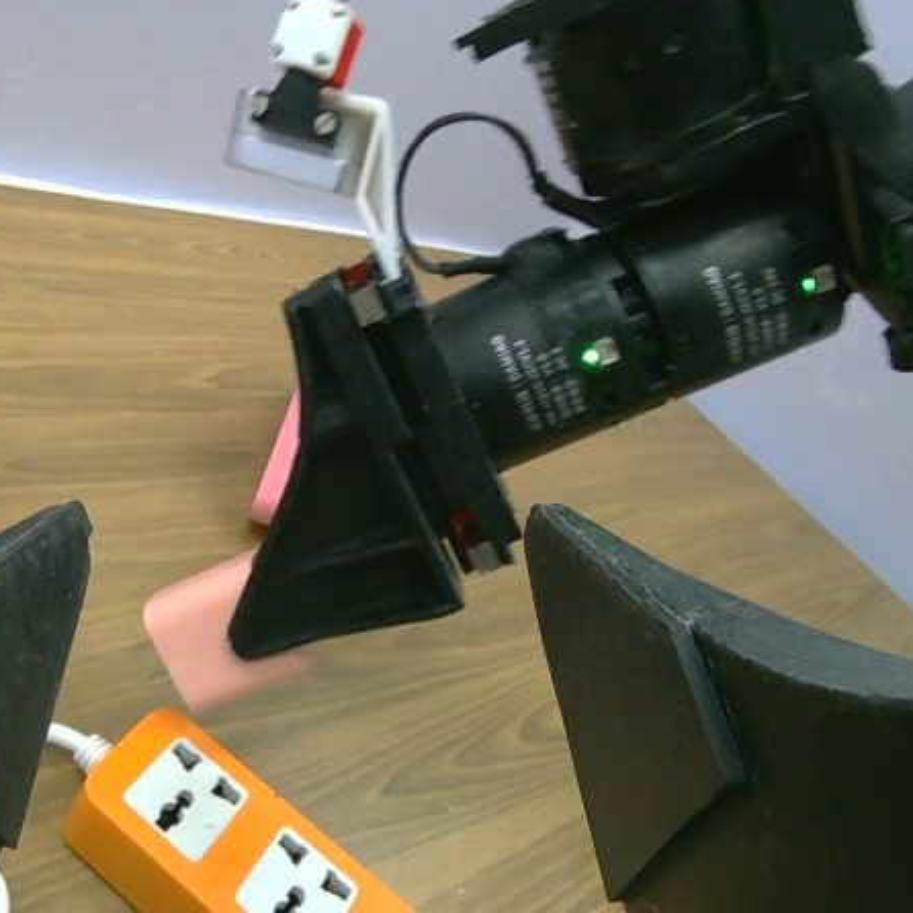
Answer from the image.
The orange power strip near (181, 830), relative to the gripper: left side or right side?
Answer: left
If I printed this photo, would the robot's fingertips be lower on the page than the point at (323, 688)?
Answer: no
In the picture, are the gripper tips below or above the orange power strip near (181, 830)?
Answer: above
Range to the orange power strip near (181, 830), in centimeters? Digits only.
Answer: 26.6
